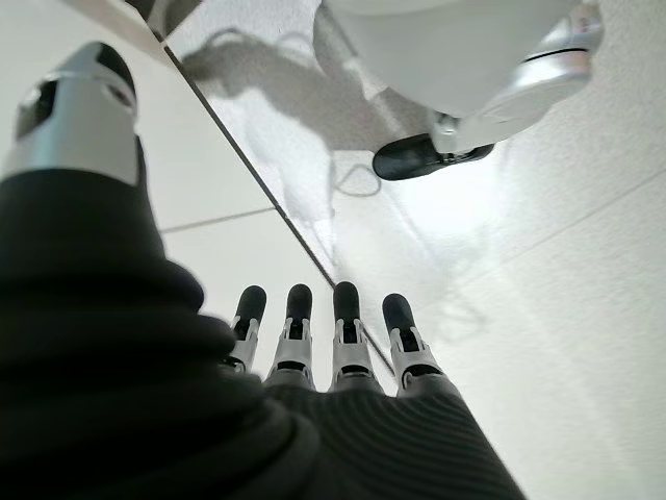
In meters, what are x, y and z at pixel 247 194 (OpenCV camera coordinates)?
(-0.084, -0.083, 0.436)

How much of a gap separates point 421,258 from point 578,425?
41.3 centimetres

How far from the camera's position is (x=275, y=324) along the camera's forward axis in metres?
0.318

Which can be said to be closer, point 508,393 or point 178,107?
point 178,107

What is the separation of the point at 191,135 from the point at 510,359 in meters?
0.635

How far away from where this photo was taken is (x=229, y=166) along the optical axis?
443mm

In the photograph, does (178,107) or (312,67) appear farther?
(312,67)

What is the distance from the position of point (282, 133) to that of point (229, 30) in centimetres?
20.6

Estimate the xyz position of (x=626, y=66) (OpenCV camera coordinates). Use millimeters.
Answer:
(479, -281, 447)

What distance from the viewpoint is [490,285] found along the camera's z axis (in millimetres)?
543

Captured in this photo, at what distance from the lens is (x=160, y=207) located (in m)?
0.265

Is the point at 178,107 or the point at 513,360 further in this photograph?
the point at 513,360

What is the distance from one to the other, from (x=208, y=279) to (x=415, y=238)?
0.404 metres

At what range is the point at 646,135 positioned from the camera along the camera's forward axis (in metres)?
0.456

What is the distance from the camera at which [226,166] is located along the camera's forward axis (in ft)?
1.425

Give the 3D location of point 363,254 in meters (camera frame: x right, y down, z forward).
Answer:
(0.106, 0.002, 0.578)

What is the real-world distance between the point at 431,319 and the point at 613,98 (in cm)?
44.1

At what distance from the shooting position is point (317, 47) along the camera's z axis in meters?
0.531

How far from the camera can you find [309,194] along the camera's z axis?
57.8 cm

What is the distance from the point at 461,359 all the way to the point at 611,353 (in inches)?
9.42

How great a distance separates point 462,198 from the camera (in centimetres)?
52.8
